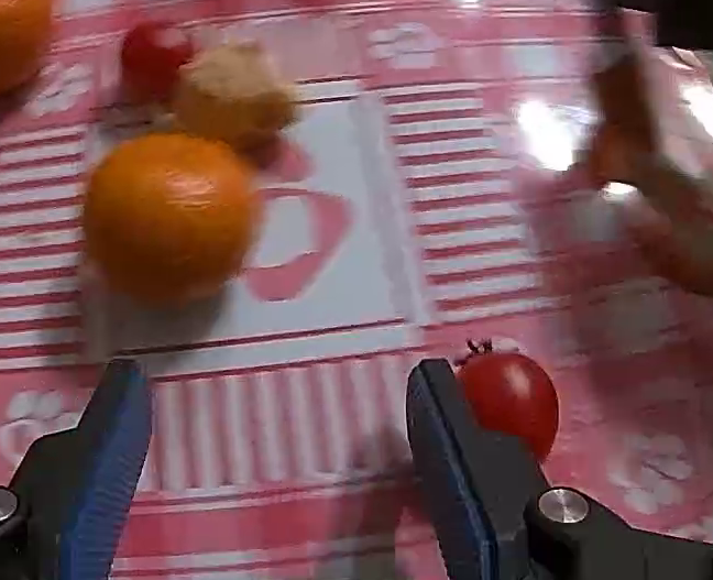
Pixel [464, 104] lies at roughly 174 mm from the camera.
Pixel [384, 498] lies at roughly 132 mm from the camera.
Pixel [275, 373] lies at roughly 141 mm from the camera.
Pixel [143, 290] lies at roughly 128 mm from the camera.
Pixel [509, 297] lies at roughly 152 mm from the camera.
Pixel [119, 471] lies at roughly 93 mm from the camera.
